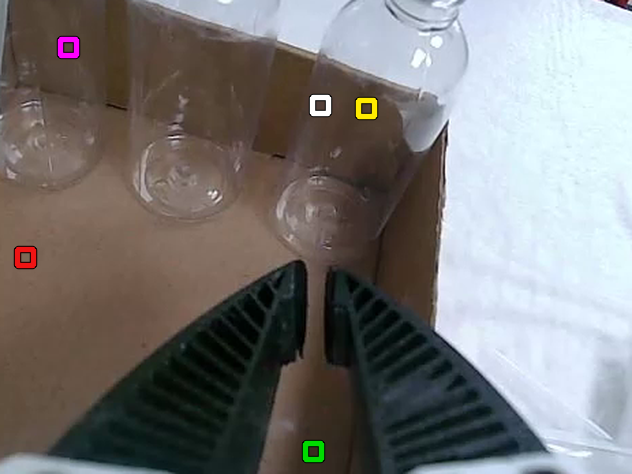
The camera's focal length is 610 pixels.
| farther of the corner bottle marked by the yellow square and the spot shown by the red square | The spot shown by the red square. |
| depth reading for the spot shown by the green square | 19.8cm. |
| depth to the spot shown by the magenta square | 18.7cm. |
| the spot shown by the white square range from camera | 18.7cm. |
